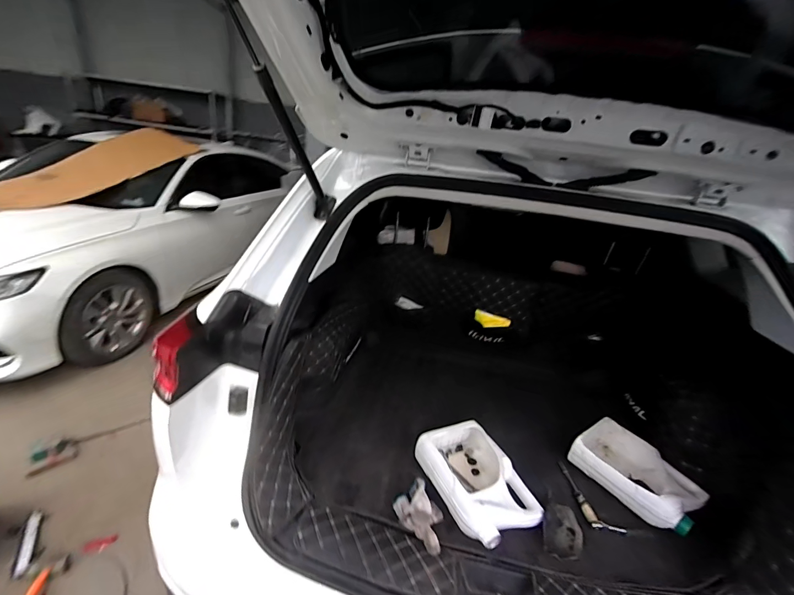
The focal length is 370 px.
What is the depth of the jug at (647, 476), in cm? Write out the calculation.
Edge pixels: (580, 434), (693, 524)
Actual span ≈ 41.5 cm
Span in pixels = √((693 - 580)² + (524 - 434)²) = 144 px
Distance from the camera = focal length × actual span / span in pixels = 370 × 41.5 / 144 = 106.6 cm
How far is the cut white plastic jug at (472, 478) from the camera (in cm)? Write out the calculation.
Edge pixels: (423, 432), (498, 544)
Actual span ≈ 35.3 cm
Span in pixels = √((498 - 423)² + (544 - 432)²) = 135 px
Distance from the camera = focal length × actual span / span in pixels = 370 × 35.3 / 135 = 96.7 cm
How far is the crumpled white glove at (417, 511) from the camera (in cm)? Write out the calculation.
Edge pixels: (404, 493), (438, 555)
Actual span ≈ 16.4 cm
Span in pixels = √((438 - 404)² + (555 - 493)²) = 71 px
Distance from the camera = focal length × actual span / span in pixels = 370 × 16.4 / 71 = 85.5 cm
